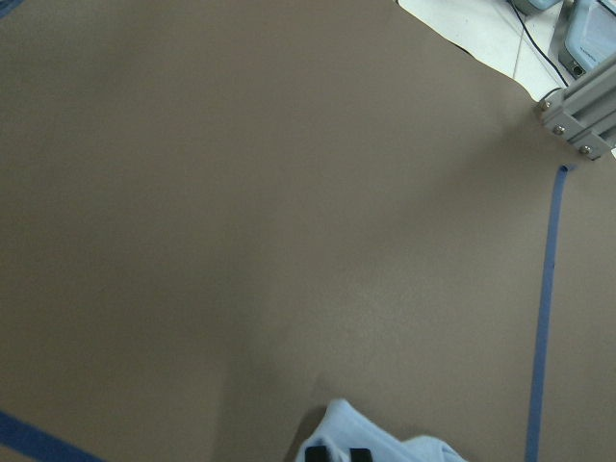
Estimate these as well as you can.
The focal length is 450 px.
does pixel <570, 54> exceed 1 metre in distance from the camera
Answer yes or no.
=> no
Is pixel <143, 406> more remote from the camera than pixel <394, 66>? Answer yes or no.
=> no
Is pixel <22, 14> less than 0.2 metres from the camera? Answer yes or no.
=> no
From the camera, how far is pixel <584, 34>?
=> 0.70 metres, roughly.
Is pixel <361, 446> at less than 0.11 metres from the camera? Answer yes or no.
=> no
Estimate the camera's range to pixel <77, 263>.
=> Roughly 0.22 metres from the viewpoint.
